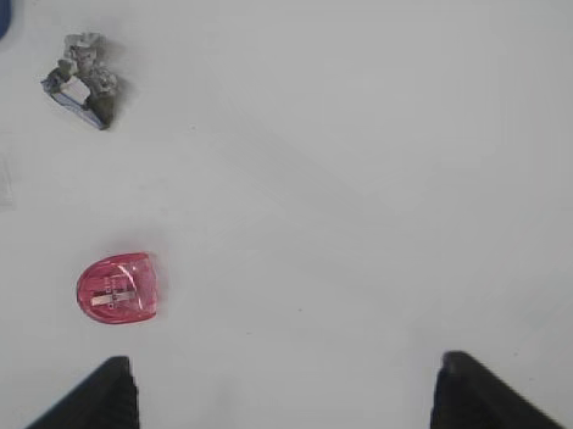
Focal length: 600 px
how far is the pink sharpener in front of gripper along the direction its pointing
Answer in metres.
0.186 m
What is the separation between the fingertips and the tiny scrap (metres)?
0.237 m
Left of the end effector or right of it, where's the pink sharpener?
left
